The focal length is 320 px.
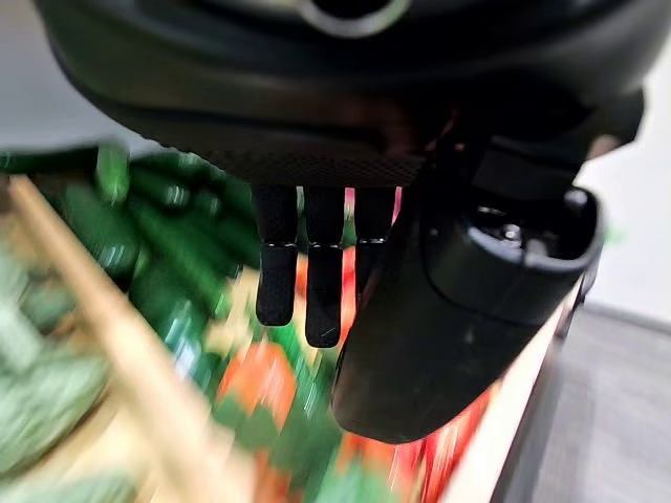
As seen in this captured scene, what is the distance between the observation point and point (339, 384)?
0.297 ft

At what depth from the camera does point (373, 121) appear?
5.2 centimetres

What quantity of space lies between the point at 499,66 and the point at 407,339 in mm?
47

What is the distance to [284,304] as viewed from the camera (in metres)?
0.136

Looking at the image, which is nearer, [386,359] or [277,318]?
[386,359]

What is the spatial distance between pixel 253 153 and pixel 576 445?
4.118 ft

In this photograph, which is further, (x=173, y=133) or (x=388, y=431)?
(x=388, y=431)

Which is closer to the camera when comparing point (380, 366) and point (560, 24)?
point (560, 24)

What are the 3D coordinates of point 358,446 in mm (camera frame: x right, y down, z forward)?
(3, 92, 163)

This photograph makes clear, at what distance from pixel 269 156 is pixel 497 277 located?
5.1 centimetres

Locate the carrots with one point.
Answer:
[263, 384]

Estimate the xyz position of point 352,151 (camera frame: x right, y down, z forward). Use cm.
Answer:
(0.0, -2.2, 6.2)

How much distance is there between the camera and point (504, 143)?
5.0 centimetres

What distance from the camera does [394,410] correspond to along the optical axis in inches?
3.06

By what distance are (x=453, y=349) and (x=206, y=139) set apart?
6.3 centimetres

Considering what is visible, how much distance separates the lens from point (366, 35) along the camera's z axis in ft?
0.135

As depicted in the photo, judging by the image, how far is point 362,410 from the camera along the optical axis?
3.32 inches

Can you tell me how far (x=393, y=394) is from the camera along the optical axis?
2.94 inches
